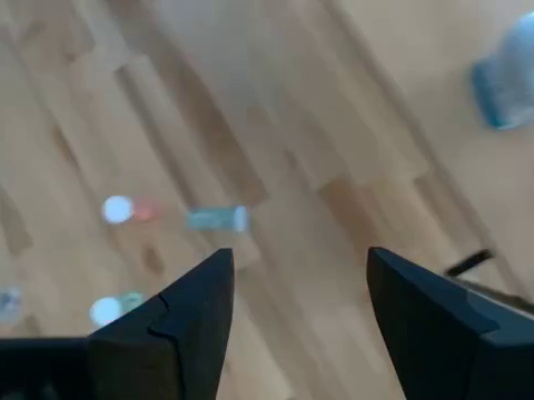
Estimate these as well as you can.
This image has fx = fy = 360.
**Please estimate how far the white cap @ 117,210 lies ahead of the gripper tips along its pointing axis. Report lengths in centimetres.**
22.8 cm along the approach axis.

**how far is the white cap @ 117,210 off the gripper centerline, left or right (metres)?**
Close to 0.163 m to the left.

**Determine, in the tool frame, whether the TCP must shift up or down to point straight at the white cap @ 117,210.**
It's down.

